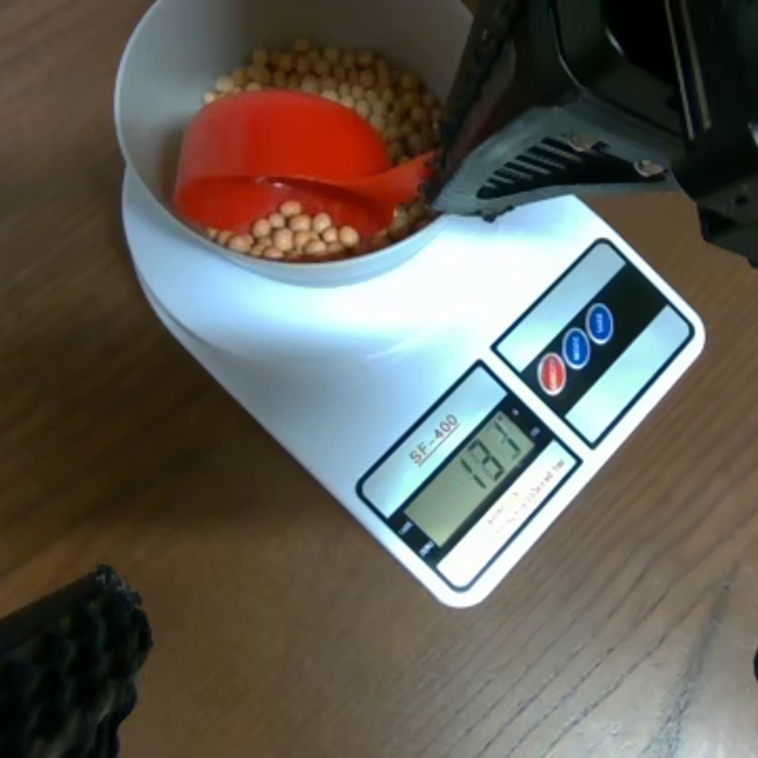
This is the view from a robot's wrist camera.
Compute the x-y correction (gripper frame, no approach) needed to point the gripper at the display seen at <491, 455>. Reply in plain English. To line the gripper up with the display seen at <491, 455> in its own frame, it should move 0.5 inches to the right and 2.6 inches down.
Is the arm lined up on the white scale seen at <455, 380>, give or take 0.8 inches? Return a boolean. False
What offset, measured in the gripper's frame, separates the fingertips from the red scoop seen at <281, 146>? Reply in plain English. Move 1.8 inches to the left, 1.9 inches up and 4.6 inches forward.
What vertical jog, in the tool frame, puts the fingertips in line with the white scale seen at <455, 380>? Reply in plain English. The up/down offset of the white scale seen at <455, 380> from the tool axis, in the tool frame, is 1.6 inches down.
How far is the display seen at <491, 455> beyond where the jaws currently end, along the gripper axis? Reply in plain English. It's 5.7 inches.
